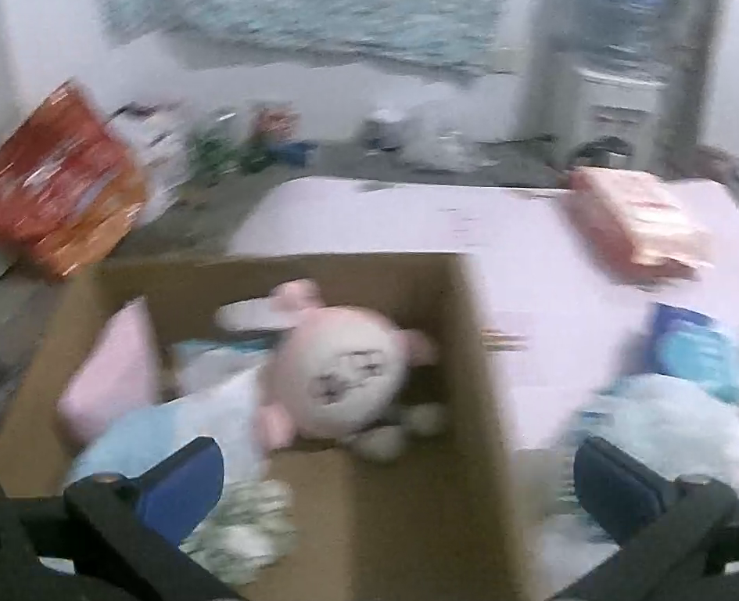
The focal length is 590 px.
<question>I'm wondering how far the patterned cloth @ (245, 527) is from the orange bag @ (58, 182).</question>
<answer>1.197 metres.</answer>
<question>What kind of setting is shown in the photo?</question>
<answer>It is a cluttered indoor room with a pale table in it.</answer>
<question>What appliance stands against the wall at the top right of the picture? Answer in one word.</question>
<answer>Dispenser</answer>
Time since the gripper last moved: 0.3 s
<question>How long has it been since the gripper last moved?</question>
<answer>It has been 0.3 seconds since the gripper last moved.</answer>
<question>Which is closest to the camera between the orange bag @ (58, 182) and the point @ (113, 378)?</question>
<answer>The point @ (113, 378).</answer>
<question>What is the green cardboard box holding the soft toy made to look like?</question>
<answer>The box is brown, not green.</answer>
